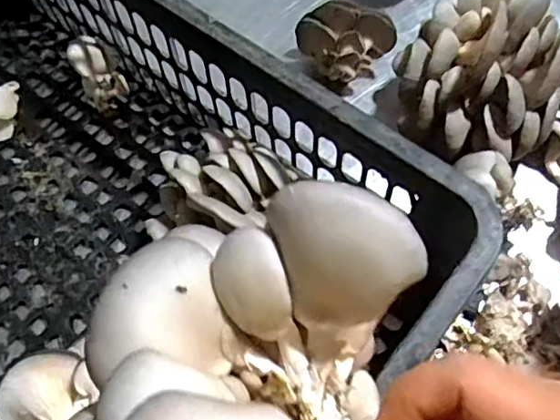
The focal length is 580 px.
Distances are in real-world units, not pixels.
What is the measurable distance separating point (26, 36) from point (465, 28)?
46.0 centimetres

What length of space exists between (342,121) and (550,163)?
25.3 centimetres

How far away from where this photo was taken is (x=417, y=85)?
1.649 ft

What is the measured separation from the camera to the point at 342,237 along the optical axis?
183mm

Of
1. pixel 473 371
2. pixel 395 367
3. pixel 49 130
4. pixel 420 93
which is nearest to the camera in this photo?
pixel 473 371

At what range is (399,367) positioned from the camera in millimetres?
310

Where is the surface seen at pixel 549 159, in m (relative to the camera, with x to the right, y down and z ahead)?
(0.247, -0.046, 0.527)

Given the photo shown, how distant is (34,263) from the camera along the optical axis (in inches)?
20.63

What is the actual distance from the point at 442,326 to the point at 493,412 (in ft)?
0.472

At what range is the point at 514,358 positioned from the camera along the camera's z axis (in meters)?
0.422

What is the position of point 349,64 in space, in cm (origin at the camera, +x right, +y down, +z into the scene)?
(6.7, -14.1, 56.2)

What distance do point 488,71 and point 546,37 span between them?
7.4 centimetres

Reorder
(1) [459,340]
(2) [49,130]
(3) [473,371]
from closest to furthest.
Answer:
(3) [473,371] → (1) [459,340] → (2) [49,130]

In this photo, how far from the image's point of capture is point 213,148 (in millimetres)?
455

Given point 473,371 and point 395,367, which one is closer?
point 473,371

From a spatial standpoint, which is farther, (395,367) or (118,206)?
(118,206)

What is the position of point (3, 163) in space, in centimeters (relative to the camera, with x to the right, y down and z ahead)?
(-27.0, -4.5, 57.5)

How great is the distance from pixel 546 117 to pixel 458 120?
7.4 cm

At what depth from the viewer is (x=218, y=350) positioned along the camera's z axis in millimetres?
198

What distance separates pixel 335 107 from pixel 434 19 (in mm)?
181

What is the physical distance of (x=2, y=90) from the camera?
0.582 meters

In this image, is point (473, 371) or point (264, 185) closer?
point (473, 371)

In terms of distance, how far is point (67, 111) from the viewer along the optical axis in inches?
23.54
